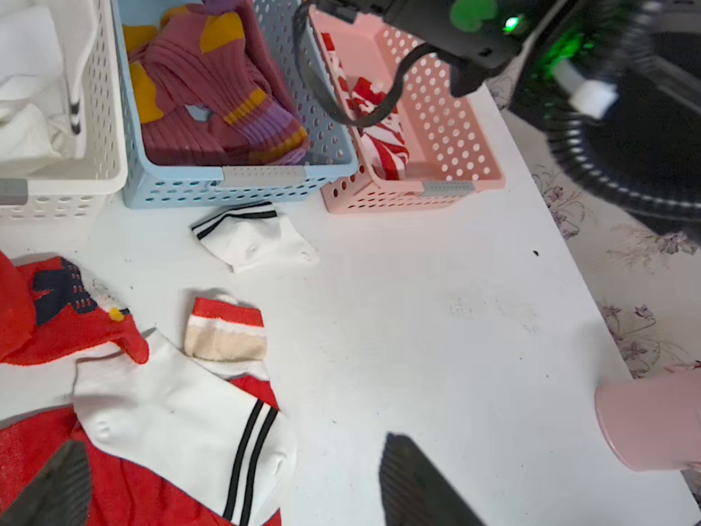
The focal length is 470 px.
Measure how far point <295, 367> and the red sock at <137, 515> are from each other. Answer: 167 mm
Depth-wise, which is further back, the red sock at <137, 515> or point <461, 445>? Answer: point <461, 445>
Seen from the camera, which is farther off, point <133, 351> or point <211, 314>? Answer: point <211, 314>
